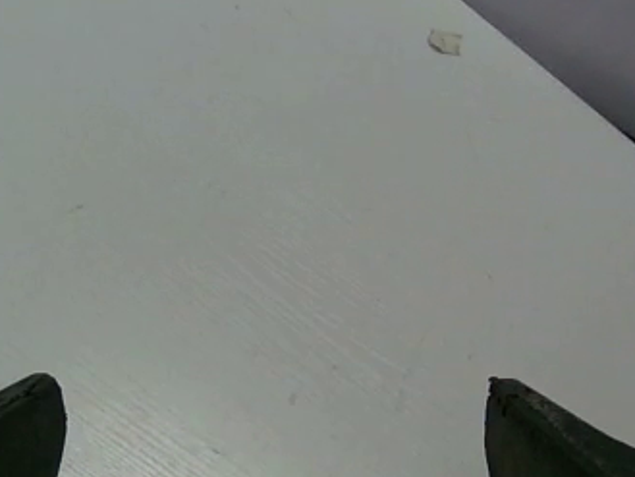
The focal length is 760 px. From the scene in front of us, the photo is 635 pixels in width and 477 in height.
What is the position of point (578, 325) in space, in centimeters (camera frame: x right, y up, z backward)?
(17.2, -5.8, -50.1)

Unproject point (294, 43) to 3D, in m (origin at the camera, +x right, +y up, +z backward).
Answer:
(-0.016, 0.129, -0.519)

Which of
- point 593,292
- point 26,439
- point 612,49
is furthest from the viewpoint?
point 612,49

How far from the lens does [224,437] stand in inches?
14.86

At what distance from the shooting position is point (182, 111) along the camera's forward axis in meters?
0.460

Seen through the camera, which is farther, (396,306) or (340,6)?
(340,6)

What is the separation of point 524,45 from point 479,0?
0.051m

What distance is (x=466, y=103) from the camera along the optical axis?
555 mm

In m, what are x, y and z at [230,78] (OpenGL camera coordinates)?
(-0.055, 0.099, -0.485)

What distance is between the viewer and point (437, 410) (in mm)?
431

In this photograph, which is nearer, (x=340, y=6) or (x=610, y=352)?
(x=610, y=352)

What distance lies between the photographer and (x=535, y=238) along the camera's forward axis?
521mm

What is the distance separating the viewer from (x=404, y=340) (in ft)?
1.458

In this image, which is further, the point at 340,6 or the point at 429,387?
the point at 340,6

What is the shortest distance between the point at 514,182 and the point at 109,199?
280 millimetres

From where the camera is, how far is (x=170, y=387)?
37.9 centimetres

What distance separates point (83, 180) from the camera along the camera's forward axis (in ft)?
1.361

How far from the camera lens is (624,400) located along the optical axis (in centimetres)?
48.7

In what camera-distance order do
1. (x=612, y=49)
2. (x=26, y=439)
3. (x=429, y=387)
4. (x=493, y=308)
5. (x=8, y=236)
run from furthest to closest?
(x=612, y=49)
(x=493, y=308)
(x=429, y=387)
(x=8, y=236)
(x=26, y=439)

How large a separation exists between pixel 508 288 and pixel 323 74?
7.34 inches

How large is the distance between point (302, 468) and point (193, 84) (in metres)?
0.240

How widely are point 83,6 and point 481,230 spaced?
0.940ft

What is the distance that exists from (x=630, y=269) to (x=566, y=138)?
0.109 metres
